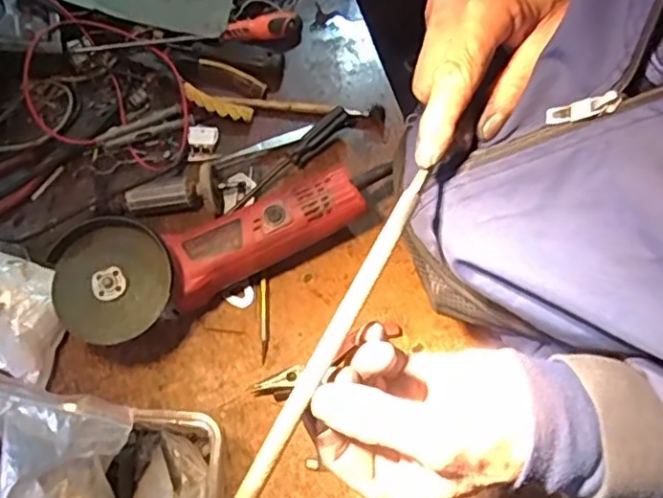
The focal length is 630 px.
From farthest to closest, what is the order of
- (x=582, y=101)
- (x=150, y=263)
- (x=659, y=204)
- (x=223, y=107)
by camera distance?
(x=223, y=107) → (x=150, y=263) → (x=582, y=101) → (x=659, y=204)

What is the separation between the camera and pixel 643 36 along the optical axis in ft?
0.857

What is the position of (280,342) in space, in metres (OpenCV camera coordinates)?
(-0.048, 0.088, 0.599)

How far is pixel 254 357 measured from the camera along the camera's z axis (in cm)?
59.3

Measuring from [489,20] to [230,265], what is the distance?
1.085 ft

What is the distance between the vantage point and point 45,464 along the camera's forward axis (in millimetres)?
456

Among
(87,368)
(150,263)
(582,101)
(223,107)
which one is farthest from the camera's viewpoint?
(223,107)

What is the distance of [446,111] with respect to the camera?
31.8cm

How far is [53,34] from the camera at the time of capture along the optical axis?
2.073 ft

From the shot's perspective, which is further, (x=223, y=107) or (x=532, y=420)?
(x=223, y=107)

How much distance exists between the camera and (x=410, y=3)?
149.0 cm

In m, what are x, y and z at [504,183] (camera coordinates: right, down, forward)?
(0.089, -0.034, 0.326)

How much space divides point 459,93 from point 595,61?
63 millimetres

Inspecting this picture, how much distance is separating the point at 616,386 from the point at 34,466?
0.393 m

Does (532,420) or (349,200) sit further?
(349,200)

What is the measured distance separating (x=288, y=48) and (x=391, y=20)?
87.4 centimetres

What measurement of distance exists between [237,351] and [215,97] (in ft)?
0.879

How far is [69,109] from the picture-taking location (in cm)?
64.8

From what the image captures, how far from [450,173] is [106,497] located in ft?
1.194

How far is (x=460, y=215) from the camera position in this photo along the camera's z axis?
341 millimetres

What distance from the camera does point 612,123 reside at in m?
0.290

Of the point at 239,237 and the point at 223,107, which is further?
the point at 223,107

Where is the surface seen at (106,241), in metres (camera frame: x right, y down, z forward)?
(-0.192, -0.006, 0.541)
